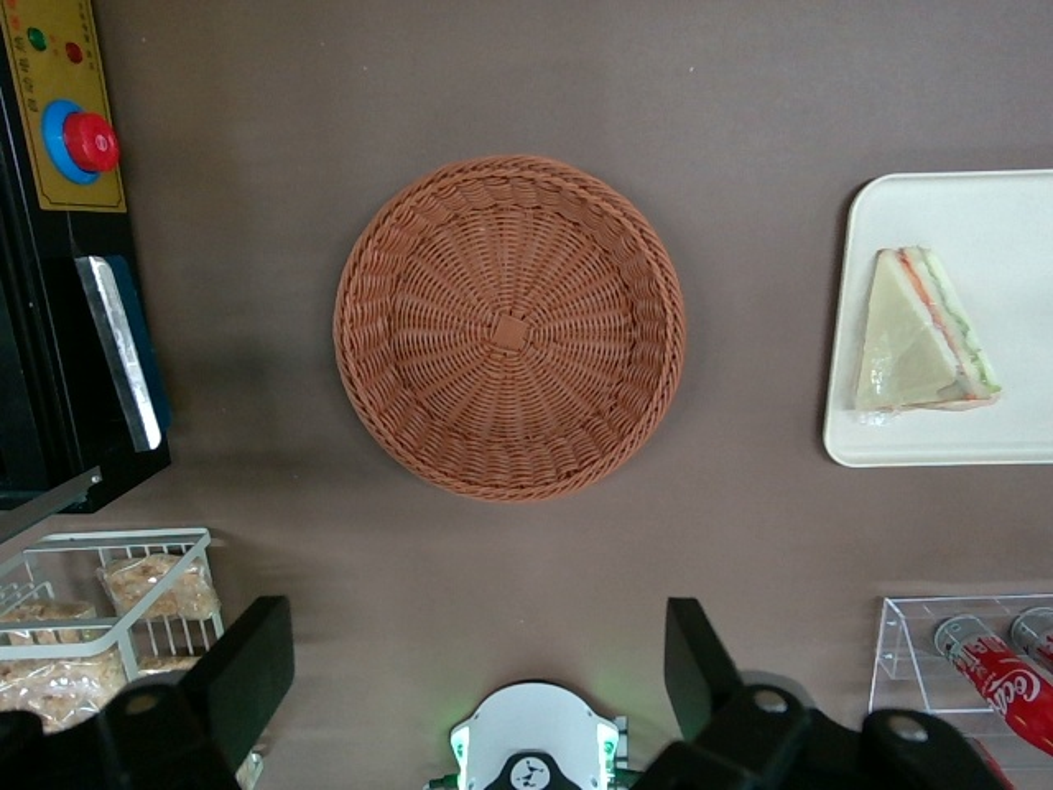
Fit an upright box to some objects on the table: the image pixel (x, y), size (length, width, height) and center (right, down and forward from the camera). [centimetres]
1. round brown wicker basket: [507, 328]; [28.2, 28.1, 6.0]; [-1.3, -5.2, 55.8] cm

